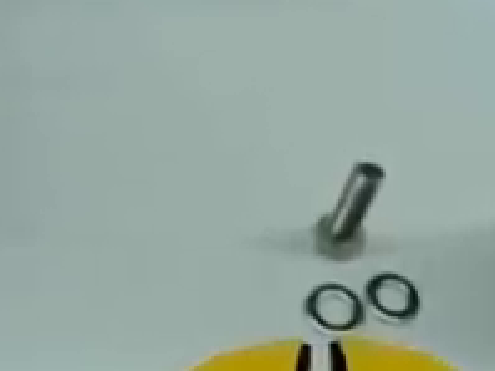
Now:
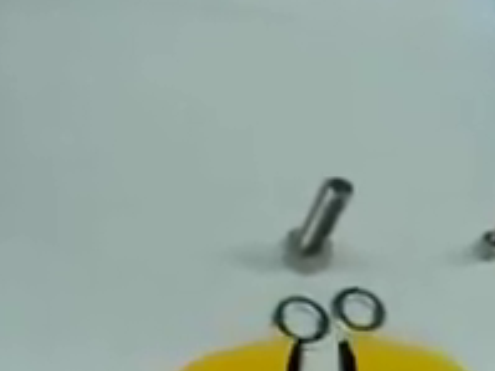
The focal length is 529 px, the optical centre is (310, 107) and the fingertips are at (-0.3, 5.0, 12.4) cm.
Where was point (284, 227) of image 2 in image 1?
[315, 214]
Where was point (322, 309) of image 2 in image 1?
[356, 296]
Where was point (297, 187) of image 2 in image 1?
[326, 174]
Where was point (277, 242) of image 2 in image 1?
[308, 229]
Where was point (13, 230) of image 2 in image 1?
[38, 228]
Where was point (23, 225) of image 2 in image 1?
[48, 222]
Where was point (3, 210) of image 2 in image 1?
[28, 208]
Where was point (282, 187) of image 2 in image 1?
[309, 172]
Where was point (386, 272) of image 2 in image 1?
[419, 257]
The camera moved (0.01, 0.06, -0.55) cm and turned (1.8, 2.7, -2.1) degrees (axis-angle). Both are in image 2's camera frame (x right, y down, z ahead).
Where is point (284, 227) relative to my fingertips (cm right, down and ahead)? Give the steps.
In image 1: (315, 214)
Lens distortion: small
With the camera's turn undone = (315, 214) rotated by (-1.8, -2.7, 2.1) degrees = (286, 231)
Disparity in y = 231 − 227 = 4 px, too small to triangulate
Depth ≈ 35.9 cm
Right of the camera ≈ -1.8 cm
Down from the camera ≈ 8.3 cm
From the fingertips = (right, down, depth) − fingertips = (-1.8, 8.3, 35.9) − (-0.3, 5.0, 12.4) = (-1.5, 3.3, 23.5) cm
Between the fingers? no
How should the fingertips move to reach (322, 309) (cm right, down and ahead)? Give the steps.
In image 1: (356, 296)
Lens distortion: too large to triangulate
Depth ≈ 31.4 cm
Right of the camera ≈ 0.8 cm
Down from the camera ≈ 12.6 cm
From the fingertips = (right, down, depth) − fingertips = (0.8, 12.6, 31.4) − (-0.3, 5.0, 12.4) = (1.1, 7.6, 19.0) cm
Between the fingers? no
